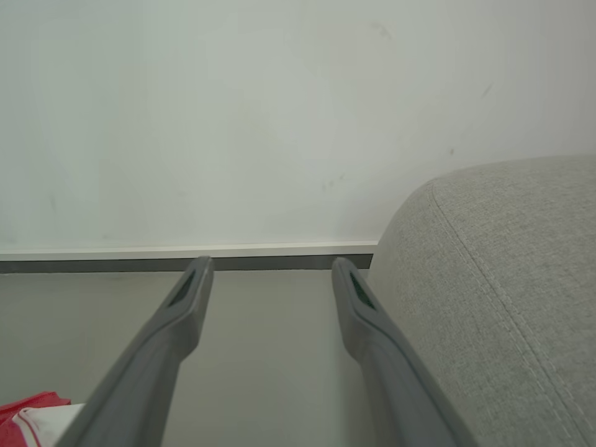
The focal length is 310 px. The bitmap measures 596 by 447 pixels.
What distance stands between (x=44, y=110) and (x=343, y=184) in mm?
533

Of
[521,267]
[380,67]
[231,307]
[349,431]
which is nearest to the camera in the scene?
[521,267]

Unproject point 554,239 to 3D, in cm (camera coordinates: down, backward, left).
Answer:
(1.0, -18.7, -15.5)

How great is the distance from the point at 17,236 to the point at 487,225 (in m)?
0.882

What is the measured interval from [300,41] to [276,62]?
1.68 inches

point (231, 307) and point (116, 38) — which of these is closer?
point (116, 38)

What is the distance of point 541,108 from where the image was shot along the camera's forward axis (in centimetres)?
48.4

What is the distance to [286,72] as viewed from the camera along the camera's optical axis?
0.461 m

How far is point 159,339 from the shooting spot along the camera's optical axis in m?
0.071

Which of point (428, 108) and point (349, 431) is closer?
point (349, 431)

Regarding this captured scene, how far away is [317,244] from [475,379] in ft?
1.548

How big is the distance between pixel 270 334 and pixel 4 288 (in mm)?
674

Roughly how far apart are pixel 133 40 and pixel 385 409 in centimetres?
55.0

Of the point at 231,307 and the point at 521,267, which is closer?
the point at 521,267

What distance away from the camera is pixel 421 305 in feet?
0.738

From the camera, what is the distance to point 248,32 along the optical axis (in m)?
0.433

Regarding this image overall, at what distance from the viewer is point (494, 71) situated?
45.8 centimetres

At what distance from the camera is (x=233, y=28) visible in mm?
430

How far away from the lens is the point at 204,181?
0.557 meters

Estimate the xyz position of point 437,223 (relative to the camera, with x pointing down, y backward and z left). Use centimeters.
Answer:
(0.0, -25.3, -11.3)

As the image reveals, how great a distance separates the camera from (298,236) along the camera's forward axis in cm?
62.3

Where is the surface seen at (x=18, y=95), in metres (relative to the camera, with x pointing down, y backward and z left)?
(-0.219, -0.472, 0.470)

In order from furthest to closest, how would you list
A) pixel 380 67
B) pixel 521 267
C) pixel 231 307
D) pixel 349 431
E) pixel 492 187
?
pixel 231 307 → pixel 380 67 → pixel 349 431 → pixel 492 187 → pixel 521 267
